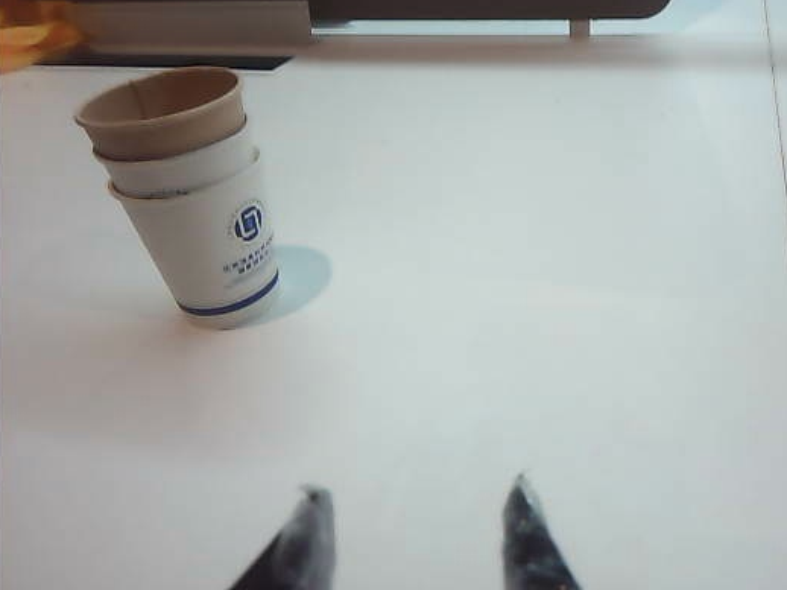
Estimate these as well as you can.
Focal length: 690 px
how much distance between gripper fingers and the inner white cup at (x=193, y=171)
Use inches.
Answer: 10.6 in
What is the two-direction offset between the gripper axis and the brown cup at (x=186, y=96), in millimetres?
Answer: left by 157 mm; down by 54 mm
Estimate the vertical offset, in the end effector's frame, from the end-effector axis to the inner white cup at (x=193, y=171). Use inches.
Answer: down by 2.6 in
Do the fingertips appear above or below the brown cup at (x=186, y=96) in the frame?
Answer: below
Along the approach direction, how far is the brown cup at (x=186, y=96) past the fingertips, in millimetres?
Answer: 283 mm
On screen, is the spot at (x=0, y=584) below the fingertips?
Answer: yes
